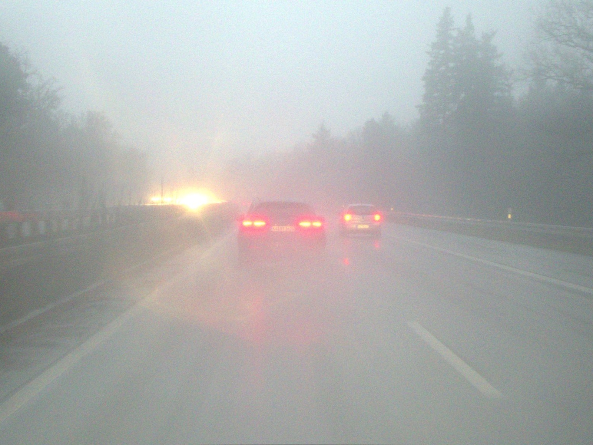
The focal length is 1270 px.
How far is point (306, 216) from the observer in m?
25.4

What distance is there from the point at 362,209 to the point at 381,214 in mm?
799

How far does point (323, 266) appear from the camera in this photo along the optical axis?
83.0ft

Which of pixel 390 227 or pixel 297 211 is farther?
pixel 390 227

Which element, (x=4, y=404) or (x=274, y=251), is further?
(x=274, y=251)

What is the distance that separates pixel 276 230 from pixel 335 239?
1.19 metres

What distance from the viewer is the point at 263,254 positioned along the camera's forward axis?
25214 millimetres

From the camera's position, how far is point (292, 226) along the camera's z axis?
997 inches

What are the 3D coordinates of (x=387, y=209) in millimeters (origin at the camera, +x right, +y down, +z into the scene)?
(3728, -520, 52227)

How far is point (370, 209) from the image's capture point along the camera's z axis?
52.2 metres

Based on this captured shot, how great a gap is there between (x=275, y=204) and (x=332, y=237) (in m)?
1.30

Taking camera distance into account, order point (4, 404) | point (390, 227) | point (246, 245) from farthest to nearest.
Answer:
point (390, 227)
point (246, 245)
point (4, 404)

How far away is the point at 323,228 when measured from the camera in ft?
83.1

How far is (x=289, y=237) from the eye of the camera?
25306 millimetres

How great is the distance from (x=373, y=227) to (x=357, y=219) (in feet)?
2.50

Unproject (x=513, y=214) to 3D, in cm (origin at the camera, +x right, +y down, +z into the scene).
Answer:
(906, -31, 5318)

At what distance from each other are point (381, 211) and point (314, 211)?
27.0 metres

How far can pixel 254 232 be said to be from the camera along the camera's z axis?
83.0ft

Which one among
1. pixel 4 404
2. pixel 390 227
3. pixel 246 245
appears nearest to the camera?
pixel 4 404

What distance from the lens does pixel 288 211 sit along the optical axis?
83.5 ft

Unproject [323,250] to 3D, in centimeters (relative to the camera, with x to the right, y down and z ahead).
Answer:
(54, 55, 2527)

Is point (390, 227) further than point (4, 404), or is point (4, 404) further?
point (390, 227)

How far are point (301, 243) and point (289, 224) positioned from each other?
0.46 metres
